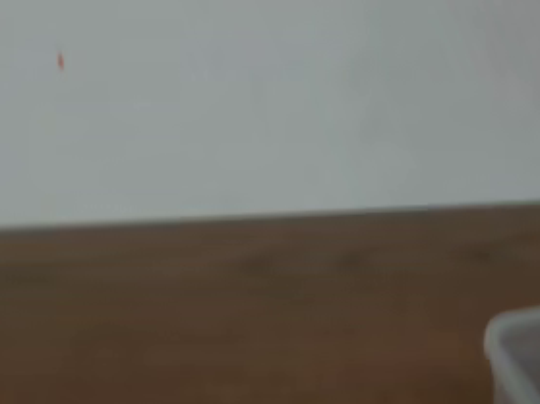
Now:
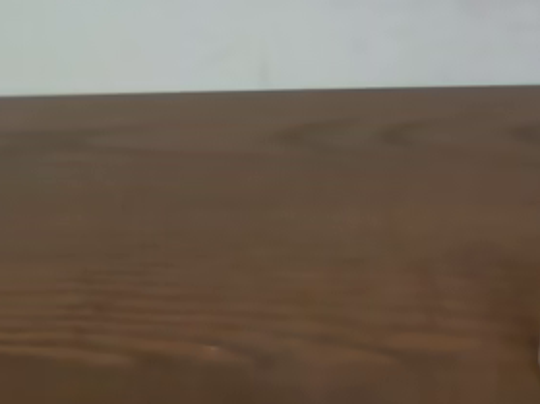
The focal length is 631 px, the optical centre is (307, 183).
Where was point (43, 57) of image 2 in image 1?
[10, 192]
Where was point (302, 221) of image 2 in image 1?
[263, 353]
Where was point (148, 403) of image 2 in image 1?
out of view
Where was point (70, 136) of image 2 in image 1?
[35, 270]
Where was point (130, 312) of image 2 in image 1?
out of view
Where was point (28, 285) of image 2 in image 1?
out of view
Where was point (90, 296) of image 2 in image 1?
out of view
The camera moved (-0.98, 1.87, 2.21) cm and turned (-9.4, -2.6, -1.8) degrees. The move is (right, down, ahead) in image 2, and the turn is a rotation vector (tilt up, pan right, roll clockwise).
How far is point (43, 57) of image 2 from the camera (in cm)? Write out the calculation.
Match in image 1: (10, 192)
Lens distortion: small
With the camera's turn undone = (10, 192) rotated by (9.4, 2.6, 1.8) degrees = (42, 80)
Shift in y = 80 - 57 = 23 px
Pixels from centre = 80 - 183 = -103 px
Depth = (focal length * move down - pixels from centre * move ahead) / shift = (631 * 1.87 - (-103) * 2.21) / 23 = (1179.97 - (-227.63)) / 23 = 1407.6 / 23 = 61.2 cm
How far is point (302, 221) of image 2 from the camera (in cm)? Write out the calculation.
Match in image 1: (263, 353)
Lens distortion: small
With the camera's turn undone = (263, 353) rotated by (9.4, 2.6, 1.8) degrees = (289, 245)
Shift in y = 245 - 221 = 24 px
Pixels from centre = 245 - 183 = 62 px
Depth = (focal length * move down - pixels from centre * move ahead) / shift = (631 * 1.87 - 62 * 2.21) / 24 = (1179.97 - 137.02) / 24 = 1042.95 / 24 = 43.5 cm
